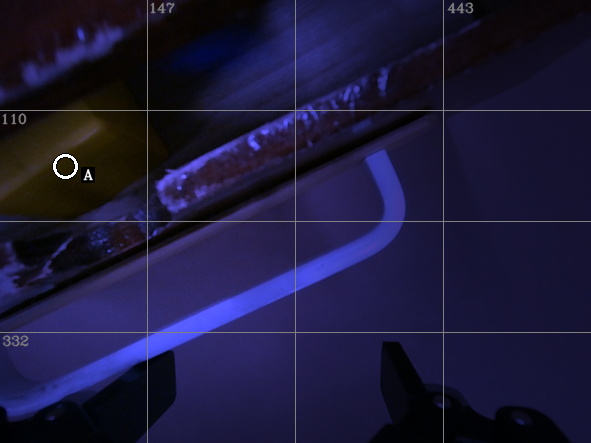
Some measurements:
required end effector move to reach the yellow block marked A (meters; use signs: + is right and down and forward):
[-0.062, -0.085, -0.047]
